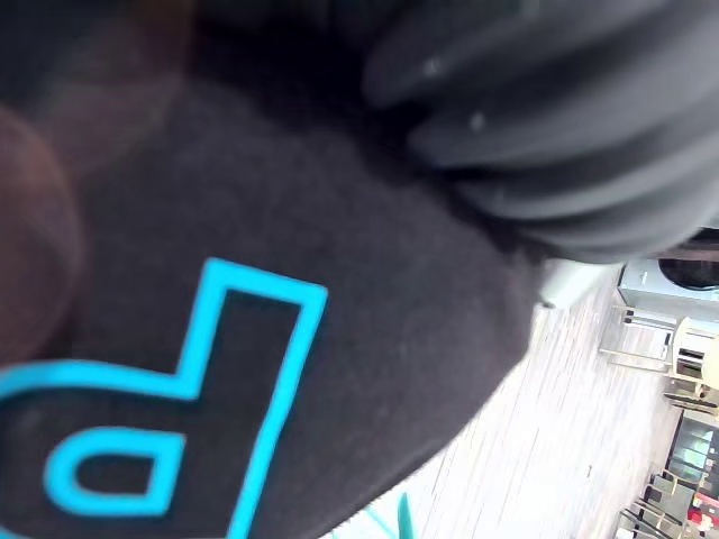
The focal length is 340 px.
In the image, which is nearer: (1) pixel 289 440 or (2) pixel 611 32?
(2) pixel 611 32

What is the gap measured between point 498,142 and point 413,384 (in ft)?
0.152

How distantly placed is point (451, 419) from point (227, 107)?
7.4 centimetres

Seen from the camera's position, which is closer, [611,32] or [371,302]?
[611,32]

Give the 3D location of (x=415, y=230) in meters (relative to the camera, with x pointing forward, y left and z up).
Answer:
(0.063, -0.008, 0.009)

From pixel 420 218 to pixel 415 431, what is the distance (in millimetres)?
44

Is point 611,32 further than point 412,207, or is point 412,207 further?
point 412,207

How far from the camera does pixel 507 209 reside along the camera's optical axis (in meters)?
0.063

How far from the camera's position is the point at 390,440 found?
0.070 m

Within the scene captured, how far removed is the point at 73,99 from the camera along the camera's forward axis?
0.148 ft

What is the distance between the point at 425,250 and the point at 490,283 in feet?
0.060

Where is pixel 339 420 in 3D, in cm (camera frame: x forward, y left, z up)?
(6.3, 0.5, -2.6)

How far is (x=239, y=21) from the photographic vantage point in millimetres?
49

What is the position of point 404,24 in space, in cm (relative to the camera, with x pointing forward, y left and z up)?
(4.7, -0.5, 3.5)

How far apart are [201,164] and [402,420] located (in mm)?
59

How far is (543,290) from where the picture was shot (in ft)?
0.278

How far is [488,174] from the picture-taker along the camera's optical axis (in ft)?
0.201

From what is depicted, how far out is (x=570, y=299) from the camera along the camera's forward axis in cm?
8.9

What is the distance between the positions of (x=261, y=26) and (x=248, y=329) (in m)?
0.045

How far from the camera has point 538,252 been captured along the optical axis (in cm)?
7.9

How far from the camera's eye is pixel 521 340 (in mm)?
84
